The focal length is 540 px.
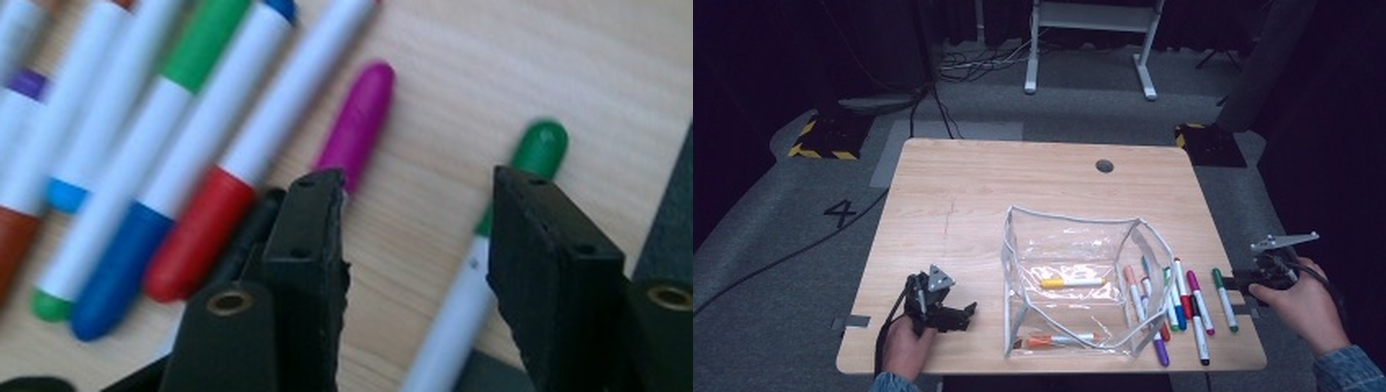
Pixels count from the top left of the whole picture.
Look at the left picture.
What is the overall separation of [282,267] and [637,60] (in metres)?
0.175

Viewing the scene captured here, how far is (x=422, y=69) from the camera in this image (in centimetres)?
19.7

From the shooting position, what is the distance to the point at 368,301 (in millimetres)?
185

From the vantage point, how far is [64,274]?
0.588 ft

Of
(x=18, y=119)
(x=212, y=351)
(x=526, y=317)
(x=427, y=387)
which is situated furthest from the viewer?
(x=18, y=119)

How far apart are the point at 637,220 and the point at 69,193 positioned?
0.638 ft

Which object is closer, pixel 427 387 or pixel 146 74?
pixel 427 387

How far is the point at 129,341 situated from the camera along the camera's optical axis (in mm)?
189

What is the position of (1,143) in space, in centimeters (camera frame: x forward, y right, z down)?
(18.9, -11.9, -1.8)

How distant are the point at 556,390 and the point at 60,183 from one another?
170 mm

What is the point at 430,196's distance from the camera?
0.620 feet

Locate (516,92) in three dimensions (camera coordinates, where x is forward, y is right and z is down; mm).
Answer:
(192, 63, -38)

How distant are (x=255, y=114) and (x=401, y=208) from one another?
2.37 inches

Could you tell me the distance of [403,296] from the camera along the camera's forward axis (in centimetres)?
18.4

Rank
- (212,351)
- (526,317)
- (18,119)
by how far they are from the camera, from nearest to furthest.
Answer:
1. (212,351)
2. (526,317)
3. (18,119)

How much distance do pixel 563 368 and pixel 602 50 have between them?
0.155 meters

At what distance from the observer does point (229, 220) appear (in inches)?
7.09

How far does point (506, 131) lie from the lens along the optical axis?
0.190m

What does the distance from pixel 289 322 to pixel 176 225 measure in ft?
0.382

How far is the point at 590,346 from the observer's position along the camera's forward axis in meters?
0.074

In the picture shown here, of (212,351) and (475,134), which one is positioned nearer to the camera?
(212,351)

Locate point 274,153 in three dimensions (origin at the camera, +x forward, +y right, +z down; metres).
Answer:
(0.186, -0.024, -0.015)
